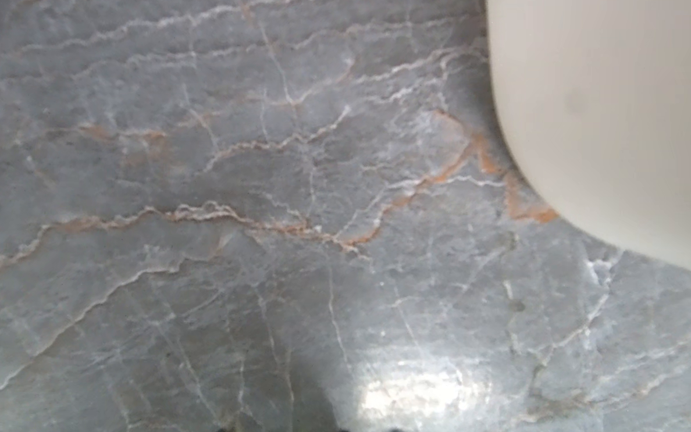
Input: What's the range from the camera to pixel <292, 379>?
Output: 9.3 centimeters
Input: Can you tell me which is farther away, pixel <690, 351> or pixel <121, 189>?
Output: pixel <690, 351>
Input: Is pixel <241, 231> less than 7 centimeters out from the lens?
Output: no
